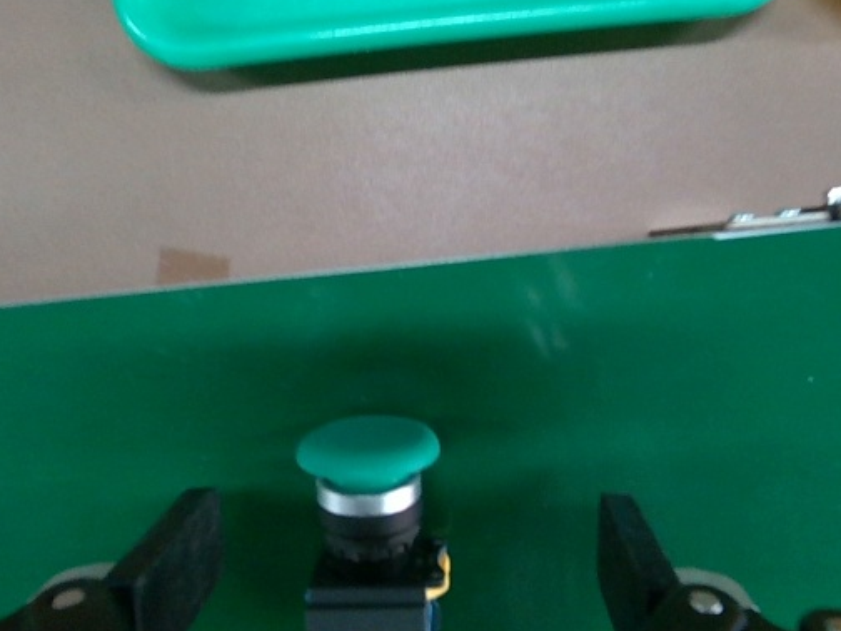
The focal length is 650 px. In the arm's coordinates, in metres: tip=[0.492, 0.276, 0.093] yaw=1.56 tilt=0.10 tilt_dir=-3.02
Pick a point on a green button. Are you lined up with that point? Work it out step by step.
Green button: pixel (366, 540)
Where the gripper would land: (416, 506)
Gap right in the picture ~ -0.013 m
Gap up in the picture ~ -0.007 m
Picture right, in the arm's axes = (cos(yaw), sin(yaw)) = (cos(1.56), sin(1.56)) = (0.011, 1.000)
Picture up, in the arm's axes = (-sin(yaw), cos(yaw)) = (-1.000, 0.011)
Move = gap right * picture right + gap up * picture up = -0.013 * (0.011, 1.000) + (-0.007) * (-1.000, 0.011) = (0.007, -0.013) m
New position = tip + move = (0.492, 0.276) + (0.007, -0.013) = (0.499, 0.263) m
Distance to move = sqrt(0.007**2 + (-0.013)**2) = 0.015 m
Lined up (within 0.02 m)? 0.015 < 0.02, so yes
